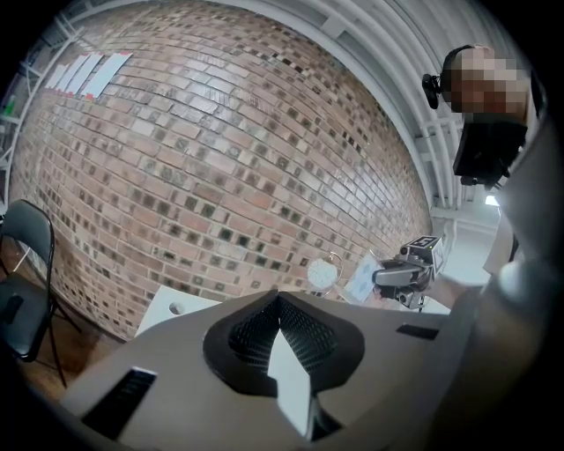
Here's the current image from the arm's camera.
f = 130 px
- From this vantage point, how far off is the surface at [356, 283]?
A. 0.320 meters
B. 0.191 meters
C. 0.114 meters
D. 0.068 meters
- B. 0.191 meters
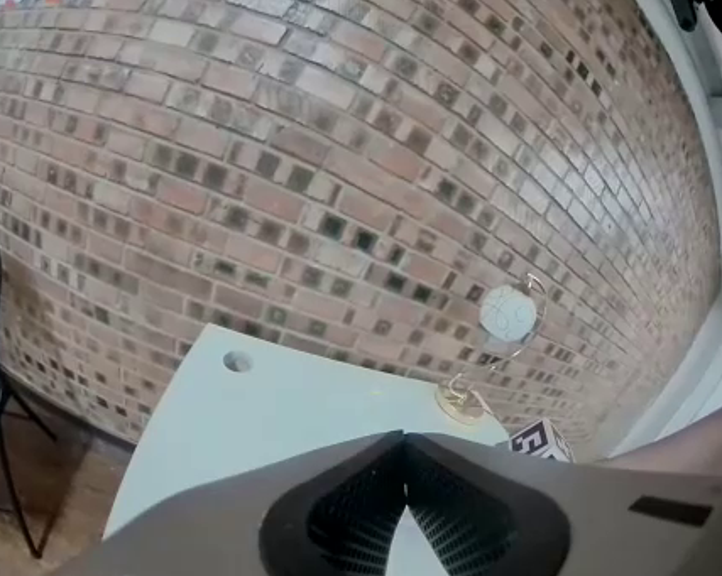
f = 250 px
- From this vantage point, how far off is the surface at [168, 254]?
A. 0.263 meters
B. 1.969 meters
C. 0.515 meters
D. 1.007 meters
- C. 0.515 meters
